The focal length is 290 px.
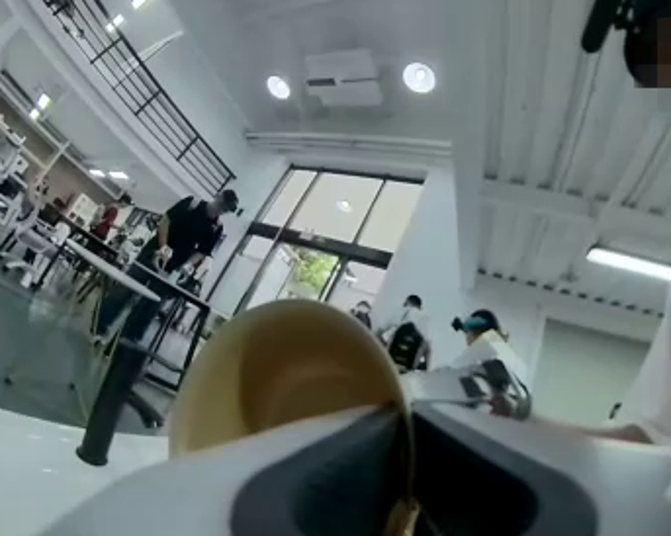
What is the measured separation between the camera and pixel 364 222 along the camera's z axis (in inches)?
219.19

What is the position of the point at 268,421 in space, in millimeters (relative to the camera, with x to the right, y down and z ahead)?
(-35, 77, 143)

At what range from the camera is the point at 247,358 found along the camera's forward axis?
14.0 cm

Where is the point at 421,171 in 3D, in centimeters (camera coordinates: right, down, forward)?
(159.1, -185.0, 525.5)

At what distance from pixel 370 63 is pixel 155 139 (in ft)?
13.969

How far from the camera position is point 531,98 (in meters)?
1.534

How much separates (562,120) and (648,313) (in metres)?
3.295

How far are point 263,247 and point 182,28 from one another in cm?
478.6

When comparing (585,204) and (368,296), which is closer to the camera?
(585,204)

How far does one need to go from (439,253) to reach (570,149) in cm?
271.3

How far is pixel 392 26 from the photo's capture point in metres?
3.925

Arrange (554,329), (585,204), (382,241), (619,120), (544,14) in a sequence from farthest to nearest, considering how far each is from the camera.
1. (382,241)
2. (554,329)
3. (585,204)
4. (619,120)
5. (544,14)

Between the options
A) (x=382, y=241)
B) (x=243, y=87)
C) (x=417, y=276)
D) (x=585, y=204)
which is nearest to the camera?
(x=585, y=204)

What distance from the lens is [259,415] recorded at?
14.2cm

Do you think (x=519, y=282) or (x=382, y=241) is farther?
(x=382, y=241)

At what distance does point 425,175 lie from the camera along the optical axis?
5315 millimetres

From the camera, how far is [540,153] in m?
1.853

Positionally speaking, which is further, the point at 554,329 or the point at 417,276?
the point at 417,276

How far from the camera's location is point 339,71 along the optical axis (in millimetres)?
4847

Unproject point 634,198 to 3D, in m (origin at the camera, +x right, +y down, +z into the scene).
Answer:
(2.446, -0.578, 1.652)

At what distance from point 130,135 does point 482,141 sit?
234.94 inches

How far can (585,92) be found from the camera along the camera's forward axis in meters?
1.252

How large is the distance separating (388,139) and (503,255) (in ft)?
10.025
